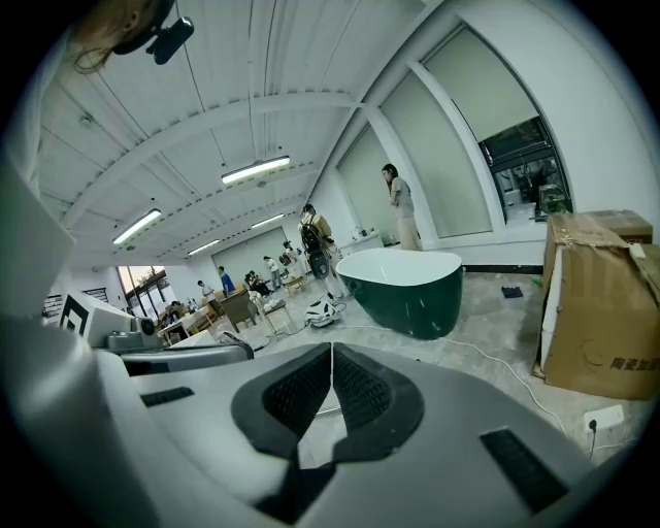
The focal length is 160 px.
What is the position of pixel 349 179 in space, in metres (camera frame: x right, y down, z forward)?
(0.415, -1.941, 3.384)

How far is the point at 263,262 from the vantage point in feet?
18.90

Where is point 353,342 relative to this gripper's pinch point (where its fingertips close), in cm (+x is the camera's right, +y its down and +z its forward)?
(21.7, 72.0, 128.3)

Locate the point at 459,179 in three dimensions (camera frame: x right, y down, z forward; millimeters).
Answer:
(1505, -973, 1391)

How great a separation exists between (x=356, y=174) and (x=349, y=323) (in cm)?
293.9

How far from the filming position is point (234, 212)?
422.5cm

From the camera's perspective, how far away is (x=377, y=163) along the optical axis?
7.939 ft

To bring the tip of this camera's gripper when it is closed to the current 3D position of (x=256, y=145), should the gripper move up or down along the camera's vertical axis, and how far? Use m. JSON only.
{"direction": "up", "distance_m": 1.834}

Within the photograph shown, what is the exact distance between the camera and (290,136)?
88.89 inches

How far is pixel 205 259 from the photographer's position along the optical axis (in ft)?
16.75

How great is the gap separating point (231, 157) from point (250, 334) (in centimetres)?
319.8

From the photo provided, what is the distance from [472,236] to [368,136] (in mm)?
2328

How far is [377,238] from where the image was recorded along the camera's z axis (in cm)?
291.6

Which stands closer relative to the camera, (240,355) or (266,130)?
(240,355)

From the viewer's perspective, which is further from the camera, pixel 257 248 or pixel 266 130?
pixel 257 248

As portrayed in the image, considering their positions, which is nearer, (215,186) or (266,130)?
(266,130)

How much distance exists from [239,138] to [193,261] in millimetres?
5455

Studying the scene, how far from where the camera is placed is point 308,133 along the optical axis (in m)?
2.35

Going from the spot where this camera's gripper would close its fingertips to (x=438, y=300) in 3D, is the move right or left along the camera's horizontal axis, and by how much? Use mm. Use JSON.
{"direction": "right", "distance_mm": 671}

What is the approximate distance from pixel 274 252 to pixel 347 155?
4.26m

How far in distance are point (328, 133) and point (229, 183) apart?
2280 mm

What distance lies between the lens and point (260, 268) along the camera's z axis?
5.75 m

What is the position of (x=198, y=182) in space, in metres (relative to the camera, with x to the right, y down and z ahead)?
(-2.444, -1.484, 2.148)

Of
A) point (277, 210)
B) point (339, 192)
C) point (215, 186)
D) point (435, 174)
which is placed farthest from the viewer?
point (277, 210)

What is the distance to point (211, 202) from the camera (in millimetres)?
2777

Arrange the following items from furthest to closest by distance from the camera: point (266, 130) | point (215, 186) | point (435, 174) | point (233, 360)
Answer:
point (215, 186)
point (266, 130)
point (435, 174)
point (233, 360)

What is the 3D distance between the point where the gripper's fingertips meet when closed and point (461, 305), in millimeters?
1637
